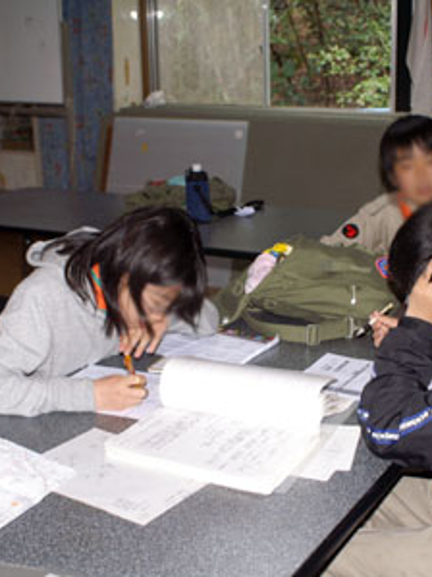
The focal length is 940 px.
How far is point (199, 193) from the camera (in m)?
3.670
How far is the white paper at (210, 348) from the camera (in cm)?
239.2
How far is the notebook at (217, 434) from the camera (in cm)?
186.3
